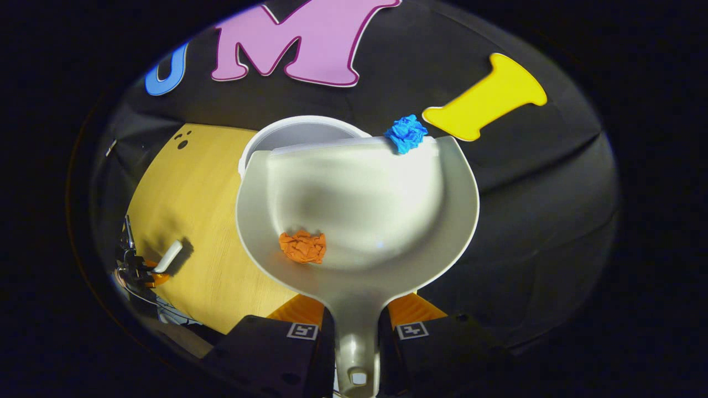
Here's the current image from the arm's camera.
Input: I'm trying to tell which is farther from the camera, the dustpan at (359, 193) or pixel (477, 125).
Output: pixel (477, 125)
Input: camera to pixel (303, 192) distance pls
No need to be exact.
Output: 18 cm
Input: Between pixel (396, 143) and pixel (481, 257), which is at greater depth?
Output: pixel (481, 257)
Input: Report the depth value at pixel (254, 99). No need to be exact.
Output: 33 cm
Input: What is the Euclidean distance between pixel (396, 143) and the dustpan at (359, 193)? No need to be exact.
Output: 7 cm
